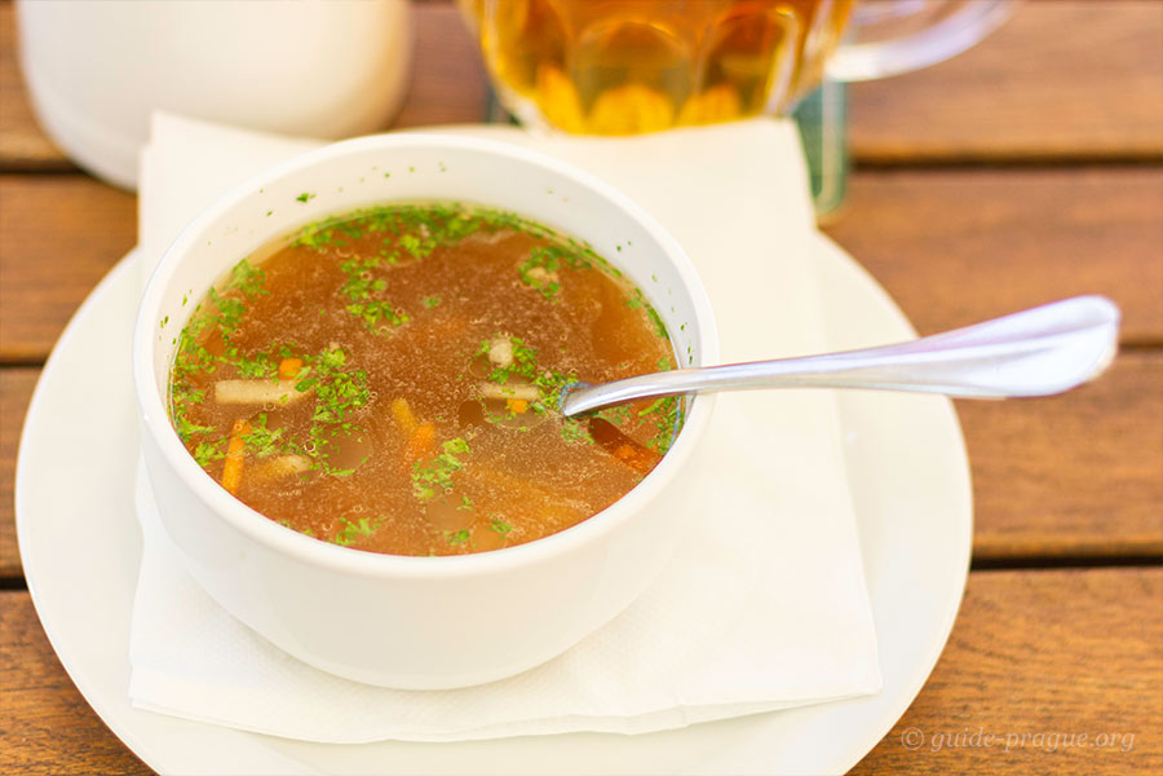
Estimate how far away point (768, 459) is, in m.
0.532
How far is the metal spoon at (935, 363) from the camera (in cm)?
48.4
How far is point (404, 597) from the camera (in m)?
0.494
